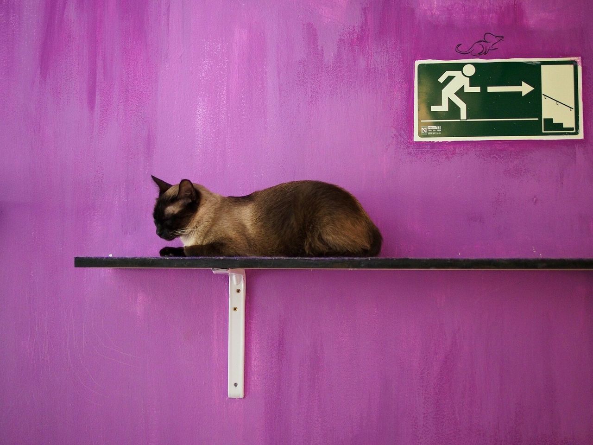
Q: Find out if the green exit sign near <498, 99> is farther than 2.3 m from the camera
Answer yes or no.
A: No
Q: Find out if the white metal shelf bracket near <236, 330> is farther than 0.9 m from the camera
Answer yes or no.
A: Yes
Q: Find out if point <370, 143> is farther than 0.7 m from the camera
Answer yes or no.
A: Yes
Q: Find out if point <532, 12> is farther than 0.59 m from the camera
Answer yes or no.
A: Yes
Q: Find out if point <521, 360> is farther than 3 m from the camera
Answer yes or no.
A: No
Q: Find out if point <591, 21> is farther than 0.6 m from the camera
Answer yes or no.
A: Yes
